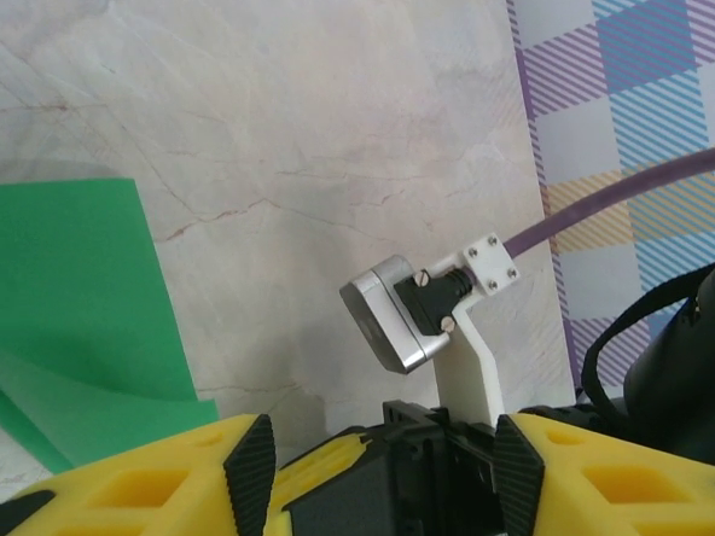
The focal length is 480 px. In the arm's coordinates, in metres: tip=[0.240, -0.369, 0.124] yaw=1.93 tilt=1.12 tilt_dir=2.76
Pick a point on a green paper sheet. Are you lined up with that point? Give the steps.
Green paper sheet: at (87, 318)
Where the gripper would land if it went straight down: (115, 422)
Gap right in the picture ~ -0.014 m
Gap up in the picture ~ 0.033 m
Picture right, in the arm's axes = (cos(yaw), sin(yaw)) = (cos(1.93), sin(1.93)) = (-0.352, 0.936)
Picture up, in the arm's axes = (-sin(yaw), cos(yaw)) = (-0.936, -0.352)
Move = gap right * picture right + gap up * picture up = -0.014 * (-0.352, 0.936) + 0.033 * (-0.936, -0.352) = (-0.026, -0.025) m
Target = tip + move = (0.240, -0.369) + (-0.026, -0.025) = (0.214, -0.394) m
Length of the move = sqrt((-0.026)**2 + (-0.025)**2) = 0.036 m
Lined up (within 0.02 m)? 0.036 >= 0.02, so no
